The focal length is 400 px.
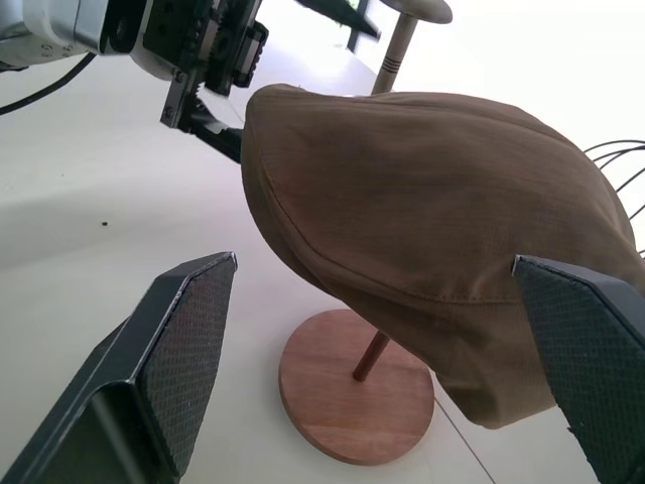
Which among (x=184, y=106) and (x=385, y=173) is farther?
(x=184, y=106)

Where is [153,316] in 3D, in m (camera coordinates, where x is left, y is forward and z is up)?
(0.028, 0.068, -0.013)

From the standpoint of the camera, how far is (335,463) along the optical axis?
0.306 m

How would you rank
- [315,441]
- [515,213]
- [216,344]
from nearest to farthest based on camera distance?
[216,344] < [515,213] < [315,441]

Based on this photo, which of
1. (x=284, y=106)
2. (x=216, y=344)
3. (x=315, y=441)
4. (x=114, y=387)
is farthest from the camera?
(x=315, y=441)

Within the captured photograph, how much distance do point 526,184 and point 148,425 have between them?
14.5 centimetres

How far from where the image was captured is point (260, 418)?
31.6 centimetres

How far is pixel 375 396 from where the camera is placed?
34.0 cm

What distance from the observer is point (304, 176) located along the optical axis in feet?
0.577

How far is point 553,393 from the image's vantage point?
8.6 centimetres

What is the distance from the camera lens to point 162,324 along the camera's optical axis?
0.066m

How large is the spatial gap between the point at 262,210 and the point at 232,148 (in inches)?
2.63

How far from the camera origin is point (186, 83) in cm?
21.4

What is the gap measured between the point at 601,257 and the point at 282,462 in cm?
25.8

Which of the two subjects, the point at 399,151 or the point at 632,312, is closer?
the point at 632,312

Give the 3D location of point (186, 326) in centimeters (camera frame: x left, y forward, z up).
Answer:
(2.4, 7.3, -1.6)

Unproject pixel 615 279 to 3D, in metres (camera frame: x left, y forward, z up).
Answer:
(-0.058, 0.076, -0.007)

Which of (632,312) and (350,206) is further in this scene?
(350,206)

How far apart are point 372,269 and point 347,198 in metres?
0.034

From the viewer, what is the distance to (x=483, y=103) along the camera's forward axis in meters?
0.192

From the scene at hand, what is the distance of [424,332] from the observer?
147mm

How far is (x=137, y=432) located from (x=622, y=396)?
0.079 m

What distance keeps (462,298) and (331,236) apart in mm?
56
